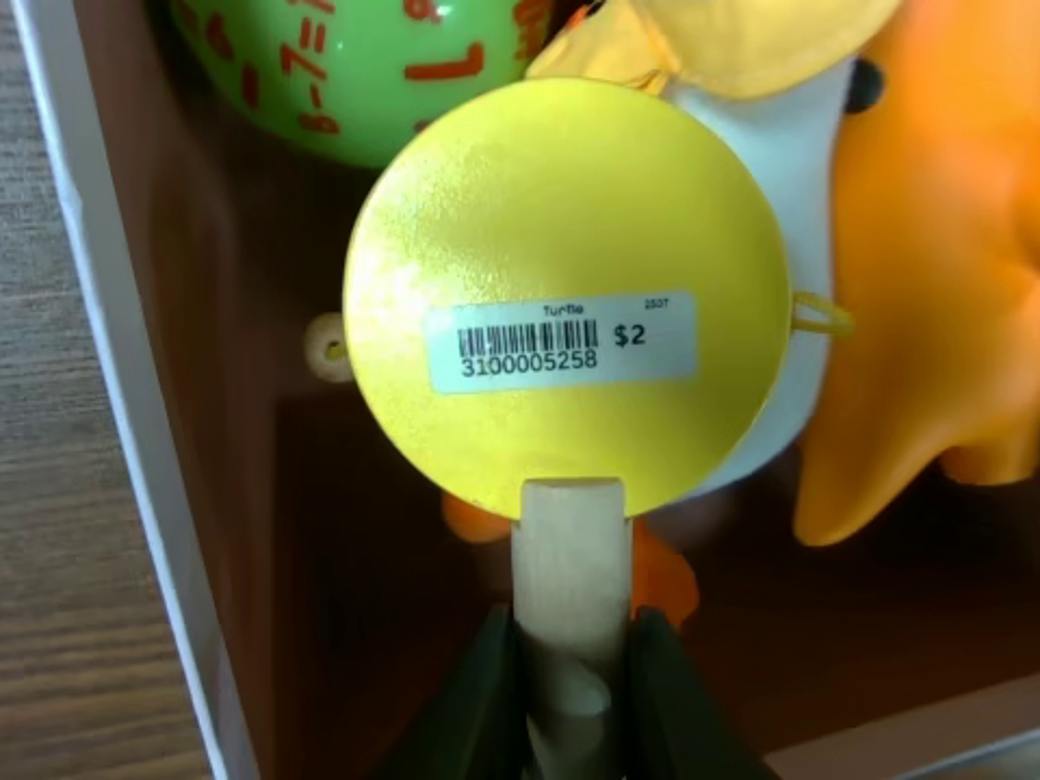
For the green ball and the disc, which is farther from the camera?
green ball
Does a 0.032 m opening suffice to grasp the disc across its width?
Nope
